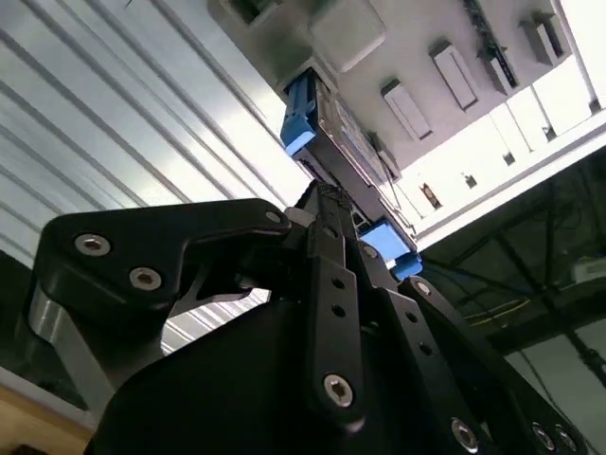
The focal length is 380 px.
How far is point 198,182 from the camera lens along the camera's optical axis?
1.254 feet

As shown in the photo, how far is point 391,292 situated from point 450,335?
21 mm

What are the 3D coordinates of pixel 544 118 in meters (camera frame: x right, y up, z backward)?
(0.223, 0.099, -0.340)

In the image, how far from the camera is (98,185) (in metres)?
0.39

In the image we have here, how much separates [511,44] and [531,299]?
1481 mm

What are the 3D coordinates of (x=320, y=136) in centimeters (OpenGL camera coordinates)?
(1.0, 4.5, -19.1)

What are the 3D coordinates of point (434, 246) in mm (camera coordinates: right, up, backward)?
(485, -77, -1370)

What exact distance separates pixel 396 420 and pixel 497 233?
1.44 m

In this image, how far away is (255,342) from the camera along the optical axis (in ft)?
0.25

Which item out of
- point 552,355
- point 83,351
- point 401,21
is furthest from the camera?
point 552,355

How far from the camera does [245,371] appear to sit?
6.8 centimetres

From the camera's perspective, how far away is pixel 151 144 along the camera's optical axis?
36.0cm

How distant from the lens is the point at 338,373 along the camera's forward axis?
6.7 centimetres

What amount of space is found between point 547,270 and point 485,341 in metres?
1.61

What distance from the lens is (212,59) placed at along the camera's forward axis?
31.7cm

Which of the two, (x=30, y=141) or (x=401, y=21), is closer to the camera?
(x=401, y=21)

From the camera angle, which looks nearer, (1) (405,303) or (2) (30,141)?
(1) (405,303)

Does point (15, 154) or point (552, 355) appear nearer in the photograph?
point (15, 154)

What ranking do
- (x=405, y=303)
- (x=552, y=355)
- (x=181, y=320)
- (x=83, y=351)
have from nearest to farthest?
(x=83, y=351) → (x=405, y=303) → (x=181, y=320) → (x=552, y=355)

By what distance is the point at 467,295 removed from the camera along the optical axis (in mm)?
1477

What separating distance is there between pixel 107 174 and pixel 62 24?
0.14 meters

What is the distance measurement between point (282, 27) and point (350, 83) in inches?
2.79

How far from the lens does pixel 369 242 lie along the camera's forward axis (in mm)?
222
